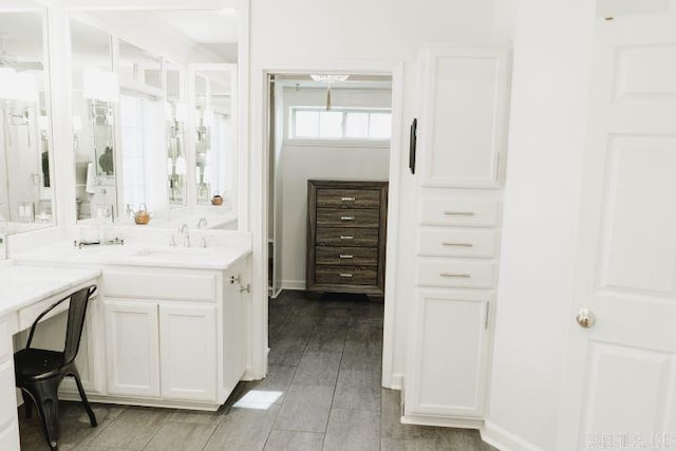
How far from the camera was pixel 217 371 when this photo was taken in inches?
111

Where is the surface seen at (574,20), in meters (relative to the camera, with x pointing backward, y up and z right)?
(-2.20, 0.91, 1.05)

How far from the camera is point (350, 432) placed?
2.75 metres

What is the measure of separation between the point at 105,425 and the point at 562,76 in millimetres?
2963

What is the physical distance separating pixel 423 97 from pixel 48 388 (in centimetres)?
239

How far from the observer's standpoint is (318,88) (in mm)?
5516

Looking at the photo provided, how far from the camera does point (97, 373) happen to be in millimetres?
2861

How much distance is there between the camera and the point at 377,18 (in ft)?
10.0

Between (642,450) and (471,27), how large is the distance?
2348 mm

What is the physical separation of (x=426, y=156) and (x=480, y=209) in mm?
411

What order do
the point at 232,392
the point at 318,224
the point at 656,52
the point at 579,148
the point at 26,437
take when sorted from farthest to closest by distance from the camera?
1. the point at 318,224
2. the point at 232,392
3. the point at 26,437
4. the point at 579,148
5. the point at 656,52

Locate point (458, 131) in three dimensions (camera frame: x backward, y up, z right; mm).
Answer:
(-2650, 502, 646)

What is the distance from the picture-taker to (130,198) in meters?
3.40

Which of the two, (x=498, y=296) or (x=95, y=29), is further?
(x=95, y=29)

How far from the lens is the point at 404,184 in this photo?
10.4ft

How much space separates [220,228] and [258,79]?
3.28 ft

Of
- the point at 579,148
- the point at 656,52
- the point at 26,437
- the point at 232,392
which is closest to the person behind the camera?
the point at 656,52

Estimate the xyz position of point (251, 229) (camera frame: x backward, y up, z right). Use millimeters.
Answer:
(-3252, -28, -564)

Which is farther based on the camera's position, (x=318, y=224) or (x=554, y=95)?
(x=318, y=224)

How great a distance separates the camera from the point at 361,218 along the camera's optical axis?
16.8 feet

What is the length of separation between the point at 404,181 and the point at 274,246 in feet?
7.46

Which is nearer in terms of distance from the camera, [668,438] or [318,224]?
[668,438]

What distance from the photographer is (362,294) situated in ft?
17.3
